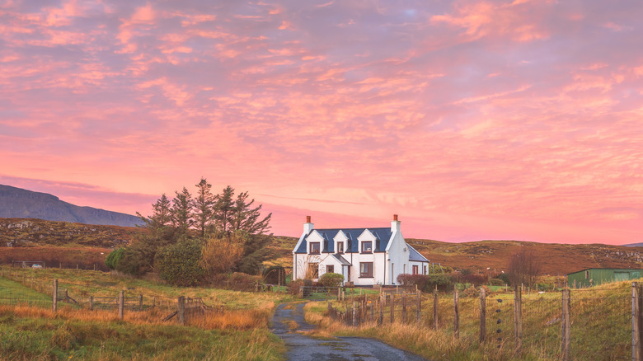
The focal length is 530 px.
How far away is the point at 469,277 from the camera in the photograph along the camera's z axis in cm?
5766

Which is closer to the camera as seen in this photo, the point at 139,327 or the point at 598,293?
the point at 139,327

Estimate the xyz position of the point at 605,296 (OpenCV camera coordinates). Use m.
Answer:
(12.45, 5.08, 23.11)

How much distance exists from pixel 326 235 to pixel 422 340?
51.1 meters

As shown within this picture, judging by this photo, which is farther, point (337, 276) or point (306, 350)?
point (337, 276)

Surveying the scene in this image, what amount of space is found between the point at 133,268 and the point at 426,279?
31574 mm

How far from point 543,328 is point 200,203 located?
51506mm

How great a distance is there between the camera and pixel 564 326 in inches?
558

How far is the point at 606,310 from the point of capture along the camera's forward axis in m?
21.2

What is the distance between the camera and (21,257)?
7838 centimetres

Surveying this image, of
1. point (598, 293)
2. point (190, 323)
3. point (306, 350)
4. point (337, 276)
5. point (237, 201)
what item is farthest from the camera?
point (237, 201)

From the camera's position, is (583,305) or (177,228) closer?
(583,305)

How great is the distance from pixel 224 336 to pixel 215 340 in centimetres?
100

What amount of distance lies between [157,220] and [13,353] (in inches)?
2096

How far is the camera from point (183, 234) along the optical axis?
63281 mm

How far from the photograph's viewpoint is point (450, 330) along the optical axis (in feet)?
77.5

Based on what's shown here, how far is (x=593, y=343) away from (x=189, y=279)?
4111 cm

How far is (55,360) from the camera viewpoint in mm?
12398

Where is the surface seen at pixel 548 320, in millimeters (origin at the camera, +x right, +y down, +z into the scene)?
(10019, 6164, 23250)

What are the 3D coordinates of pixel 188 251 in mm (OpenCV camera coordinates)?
(-13641, 7306, 54000)

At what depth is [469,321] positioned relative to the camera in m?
27.1

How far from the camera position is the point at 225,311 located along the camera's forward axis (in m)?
25.5

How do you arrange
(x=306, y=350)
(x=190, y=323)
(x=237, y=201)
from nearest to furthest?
(x=306, y=350) < (x=190, y=323) < (x=237, y=201)
